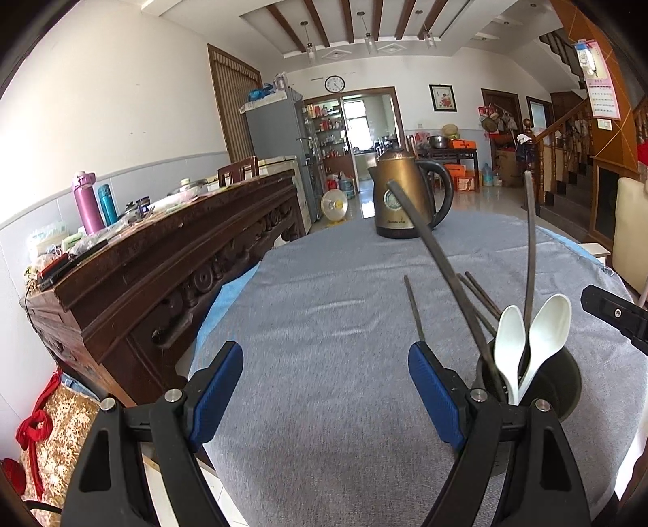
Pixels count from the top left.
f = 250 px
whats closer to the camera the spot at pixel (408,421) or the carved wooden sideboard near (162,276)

The spot at pixel (408,421) sits closer.

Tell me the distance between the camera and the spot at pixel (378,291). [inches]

Roughly 16.0 inches.

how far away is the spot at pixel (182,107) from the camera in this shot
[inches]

About 58.5 inches.

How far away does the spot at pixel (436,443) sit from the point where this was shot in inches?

Around 6.7 inches.

